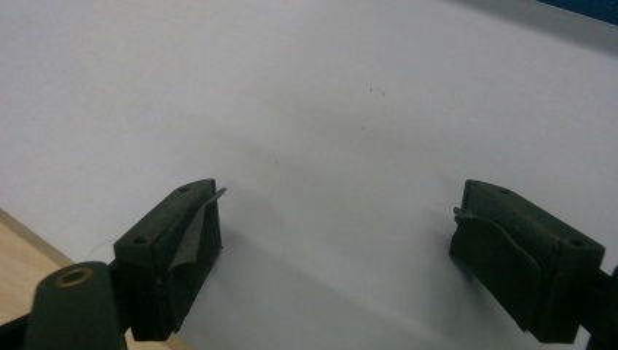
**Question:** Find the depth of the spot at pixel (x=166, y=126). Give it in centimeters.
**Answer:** 12.8 centimetres

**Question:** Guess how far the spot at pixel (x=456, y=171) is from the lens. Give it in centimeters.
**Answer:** 11.9 centimetres

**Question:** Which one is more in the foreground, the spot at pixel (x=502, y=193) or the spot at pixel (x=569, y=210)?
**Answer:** the spot at pixel (x=502, y=193)

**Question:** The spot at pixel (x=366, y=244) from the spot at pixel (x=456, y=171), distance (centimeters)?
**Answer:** 4.5 centimetres

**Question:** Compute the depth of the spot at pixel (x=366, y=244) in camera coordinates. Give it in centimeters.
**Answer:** 10.7 centimetres

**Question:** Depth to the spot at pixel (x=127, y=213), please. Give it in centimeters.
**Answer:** 11.3 centimetres

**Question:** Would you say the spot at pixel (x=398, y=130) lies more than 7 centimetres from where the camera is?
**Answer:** yes

